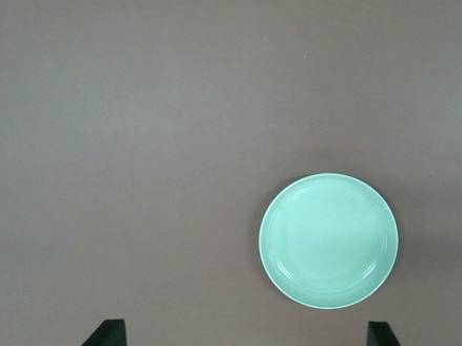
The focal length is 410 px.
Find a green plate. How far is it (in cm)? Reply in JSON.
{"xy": [328, 230], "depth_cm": 61.0}
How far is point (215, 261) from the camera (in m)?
0.62
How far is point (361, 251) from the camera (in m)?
0.61
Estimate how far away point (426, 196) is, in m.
0.61
